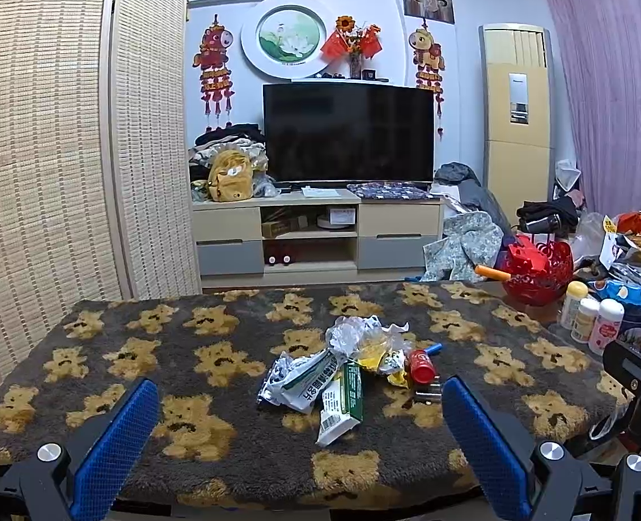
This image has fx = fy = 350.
depth to the desk at x=211, y=426: 40 cm.
point x=527, y=282 depth (from camera): 71 cm.
greater camera distance (point x=432, y=476, point x=207, y=237): Point x=207, y=237.
point x=294, y=18 depth from viewpoint: 192 cm.
viewer distance to point x=347, y=147: 207 cm.
foreground pick, point x=483, y=417 vs point x=399, y=376: Point x=483, y=417.
